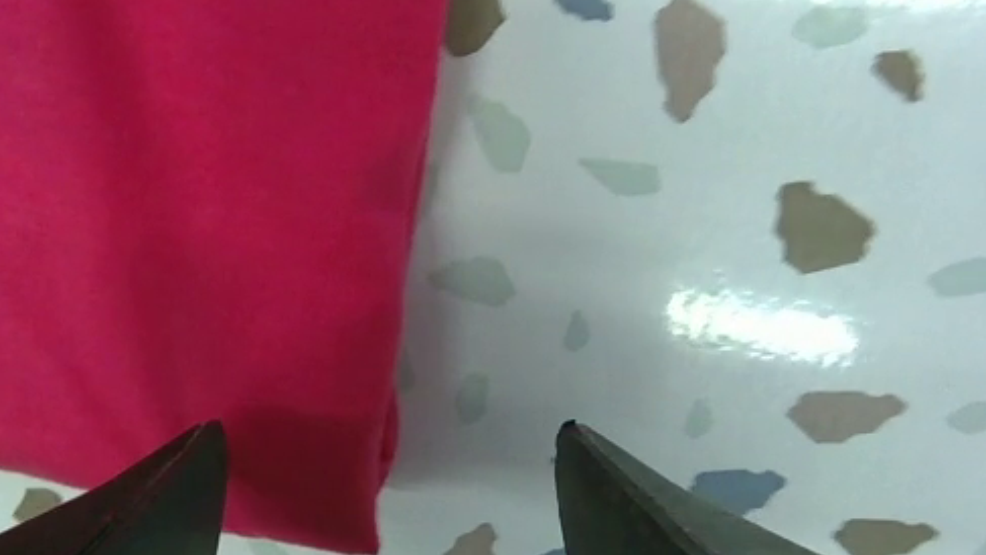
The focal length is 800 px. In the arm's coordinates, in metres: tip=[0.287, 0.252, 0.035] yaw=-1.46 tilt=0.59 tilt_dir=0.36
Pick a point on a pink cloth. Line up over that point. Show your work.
Pink cloth: pixel (81, 112)
Spot straight below the gripper: (393, 434)
Error right in the image ≈ -0.059 m
Error up in the image ≈ 0.060 m
Image right, in the arm's axes = (cos(yaw), sin(yaw)) = (cos(-1.46), sin(-1.46)) = (0.111, -0.994)
Image up, in the arm's axes = (-sin(yaw), cos(yaw)) = (0.994, 0.111)
Move = error right * image right + error up * image up = -0.059 * (0.111, -0.994) + 0.060 * (0.994, 0.111) = (0.053, 0.065) m
New position = tip + move = (0.287, 0.252) + (0.053, 0.065) = (0.340, 0.317) m
Distance to move = sqrt(0.053^2 + 0.065^2) = 0.084 m
Lined up before moving (within 0.02 m)? 0.084 >= 0.02, so no
